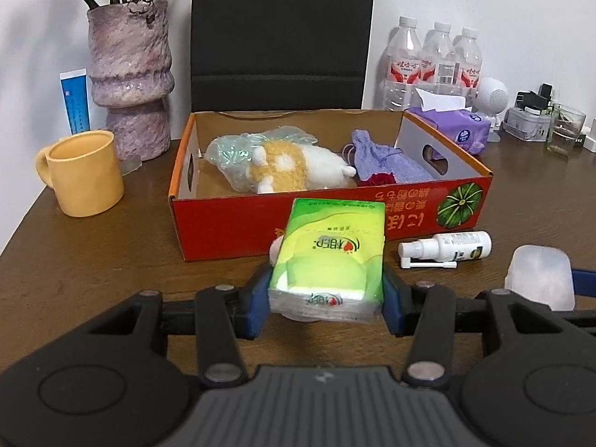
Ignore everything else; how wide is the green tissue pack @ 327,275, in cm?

4.5 cm

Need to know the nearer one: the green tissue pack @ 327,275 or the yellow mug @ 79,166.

the green tissue pack

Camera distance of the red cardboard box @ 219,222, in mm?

288 mm

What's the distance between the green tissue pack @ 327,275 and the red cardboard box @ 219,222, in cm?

17.7 cm

